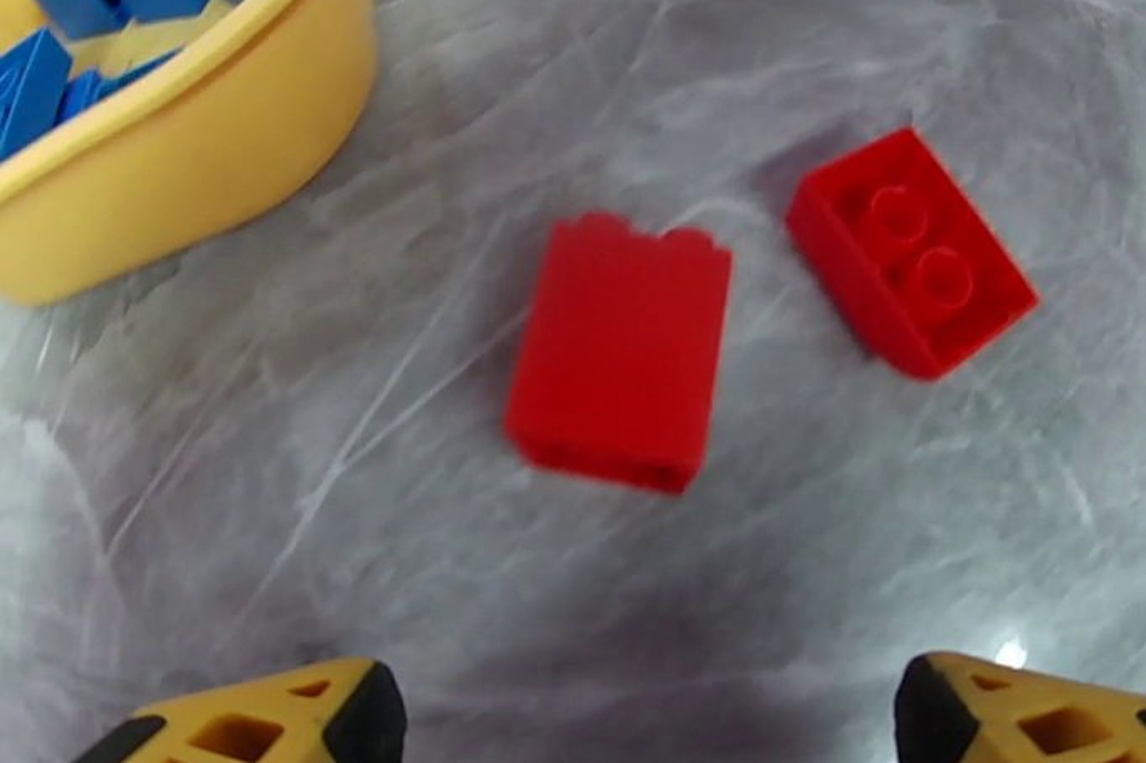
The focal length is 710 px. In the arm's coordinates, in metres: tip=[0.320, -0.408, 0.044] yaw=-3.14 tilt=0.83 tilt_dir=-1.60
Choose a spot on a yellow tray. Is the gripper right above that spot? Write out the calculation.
Yellow tray: at (200, 140)
Spot straight below the gripper: (655, 670)
Offset right in the picture ≈ -0.090 m
Offset up in the picture ≈ 0.089 m
Picture right, in the arm's axes = (cos(yaw), sin(yaw)) = (cos(-3.14), sin(-3.14)) = (-1.000, -0.002)
Picture up, in the arm's axes = (-sin(yaw), cos(yaw)) = (0.002, -1.000)
Move = offset right * picture right + offset up * picture up = -0.090 * (-1.000, -0.002) + 0.089 * (0.002, -1.000) = (0.090, -0.089) m
Goal = tip + move = (0.320, -0.408) + (0.090, -0.089) = (0.410, -0.497) m
Distance to move = sqrt(0.090^2 + (-0.089)^2) = 0.127 m
Lined up (within 0.02 m)? 0.127 >= 0.02, so no
